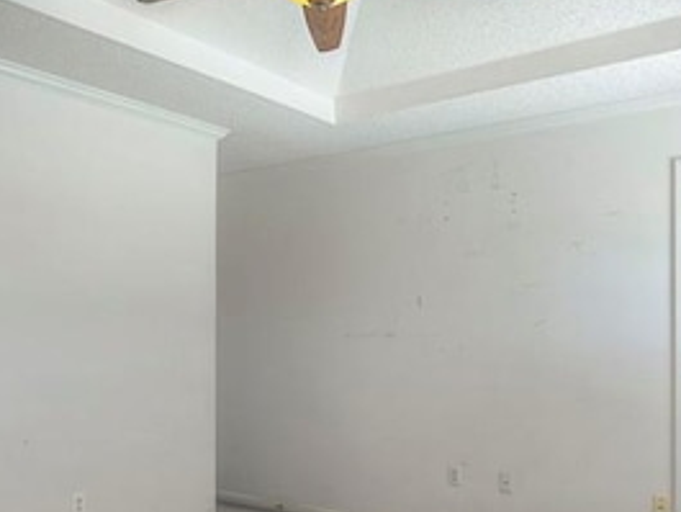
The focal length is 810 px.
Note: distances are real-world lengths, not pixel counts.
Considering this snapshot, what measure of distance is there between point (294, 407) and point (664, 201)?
2.57 meters

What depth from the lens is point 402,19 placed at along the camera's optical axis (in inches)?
159

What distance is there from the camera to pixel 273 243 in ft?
18.4

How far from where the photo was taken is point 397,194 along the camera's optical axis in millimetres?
5062

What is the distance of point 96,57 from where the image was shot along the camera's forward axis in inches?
136

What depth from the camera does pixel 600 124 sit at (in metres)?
4.41

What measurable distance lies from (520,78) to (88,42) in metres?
1.97

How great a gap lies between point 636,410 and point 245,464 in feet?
8.83

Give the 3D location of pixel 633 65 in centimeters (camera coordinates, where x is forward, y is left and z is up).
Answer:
(378, -125, 80)

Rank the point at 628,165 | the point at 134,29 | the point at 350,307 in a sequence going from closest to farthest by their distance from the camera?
the point at 134,29 → the point at 628,165 → the point at 350,307

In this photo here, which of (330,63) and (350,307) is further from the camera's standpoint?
(350,307)

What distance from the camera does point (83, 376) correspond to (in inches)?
149

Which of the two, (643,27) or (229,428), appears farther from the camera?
(229,428)

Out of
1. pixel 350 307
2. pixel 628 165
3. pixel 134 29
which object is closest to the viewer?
pixel 134 29

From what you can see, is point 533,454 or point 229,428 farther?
point 229,428

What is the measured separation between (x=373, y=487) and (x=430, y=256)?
1471 millimetres

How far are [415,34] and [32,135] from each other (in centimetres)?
186

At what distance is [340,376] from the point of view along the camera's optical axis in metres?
5.20

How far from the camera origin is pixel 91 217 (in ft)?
12.8

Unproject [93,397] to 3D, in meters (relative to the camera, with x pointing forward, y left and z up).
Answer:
(3.83, 1.21, -0.69)

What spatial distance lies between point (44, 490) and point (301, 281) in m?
2.37

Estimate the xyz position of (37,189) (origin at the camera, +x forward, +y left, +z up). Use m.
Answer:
(3.64, 1.39, 0.30)

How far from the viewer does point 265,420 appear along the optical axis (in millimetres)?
5523
